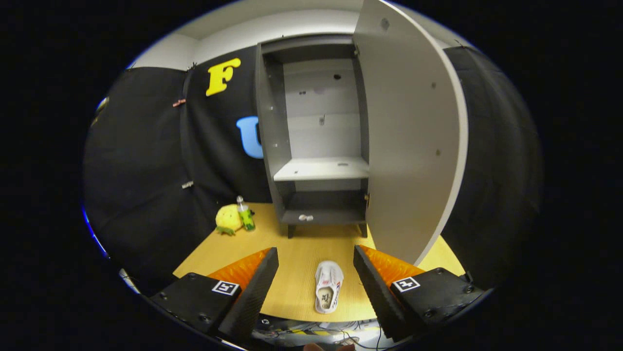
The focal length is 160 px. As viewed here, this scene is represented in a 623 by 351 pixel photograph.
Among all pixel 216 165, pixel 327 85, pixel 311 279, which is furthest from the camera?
pixel 216 165

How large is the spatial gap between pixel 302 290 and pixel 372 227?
0.326 m

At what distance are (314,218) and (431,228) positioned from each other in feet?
1.498

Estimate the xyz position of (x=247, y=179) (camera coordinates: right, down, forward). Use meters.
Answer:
(-0.413, -0.019, 0.925)

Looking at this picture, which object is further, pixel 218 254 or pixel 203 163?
pixel 203 163

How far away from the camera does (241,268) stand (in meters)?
0.095

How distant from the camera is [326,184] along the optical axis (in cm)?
80.8

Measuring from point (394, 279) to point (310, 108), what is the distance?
0.752 m

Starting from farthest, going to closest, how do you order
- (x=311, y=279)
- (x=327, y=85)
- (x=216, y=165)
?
(x=216, y=165) > (x=327, y=85) > (x=311, y=279)

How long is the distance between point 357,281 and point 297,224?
0.320 metres

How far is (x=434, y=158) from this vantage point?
0.563 ft

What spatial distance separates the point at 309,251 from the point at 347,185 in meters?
0.417

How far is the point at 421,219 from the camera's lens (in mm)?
210

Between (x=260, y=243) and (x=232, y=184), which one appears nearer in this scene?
(x=260, y=243)

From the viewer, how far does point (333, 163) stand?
0.637m

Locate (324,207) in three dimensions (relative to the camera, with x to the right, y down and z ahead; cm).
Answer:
(4.0, 12.5, 66.0)

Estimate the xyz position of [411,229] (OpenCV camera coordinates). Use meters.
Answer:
(0.176, 0.100, 0.242)

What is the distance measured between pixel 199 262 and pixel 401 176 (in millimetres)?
812

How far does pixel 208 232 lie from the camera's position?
92.8cm

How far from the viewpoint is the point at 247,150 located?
2.776ft

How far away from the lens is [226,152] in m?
0.838

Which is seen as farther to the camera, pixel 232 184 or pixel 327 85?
pixel 232 184

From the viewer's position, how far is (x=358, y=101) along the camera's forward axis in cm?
62.4
